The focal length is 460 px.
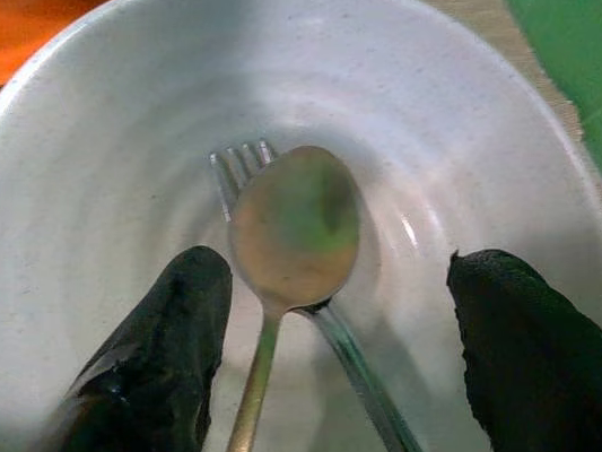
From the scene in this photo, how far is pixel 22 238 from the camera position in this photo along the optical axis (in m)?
0.108

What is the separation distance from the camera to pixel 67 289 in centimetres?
11.7

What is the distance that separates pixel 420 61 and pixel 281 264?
7.4 cm

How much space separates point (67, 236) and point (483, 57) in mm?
125

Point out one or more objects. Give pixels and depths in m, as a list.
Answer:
- spoon (288, 234): 0.138 m

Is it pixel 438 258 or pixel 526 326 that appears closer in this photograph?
pixel 526 326

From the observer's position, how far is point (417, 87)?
0.472 feet

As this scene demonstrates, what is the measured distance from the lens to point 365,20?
0.136 meters

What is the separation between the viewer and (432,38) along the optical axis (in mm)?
136

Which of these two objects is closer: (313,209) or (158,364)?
(158,364)

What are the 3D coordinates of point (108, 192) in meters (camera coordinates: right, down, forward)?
(-0.054, -0.009, 0.129)

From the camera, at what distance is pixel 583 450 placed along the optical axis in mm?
59

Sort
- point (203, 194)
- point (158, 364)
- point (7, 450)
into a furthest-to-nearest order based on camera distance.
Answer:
point (203, 194) → point (7, 450) → point (158, 364)

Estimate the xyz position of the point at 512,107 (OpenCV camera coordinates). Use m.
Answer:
(0.062, -0.035, 0.134)

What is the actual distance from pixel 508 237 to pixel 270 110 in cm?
8.5

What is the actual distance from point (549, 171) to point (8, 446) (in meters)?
0.146

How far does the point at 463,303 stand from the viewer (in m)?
0.095

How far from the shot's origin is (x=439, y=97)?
0.143 m
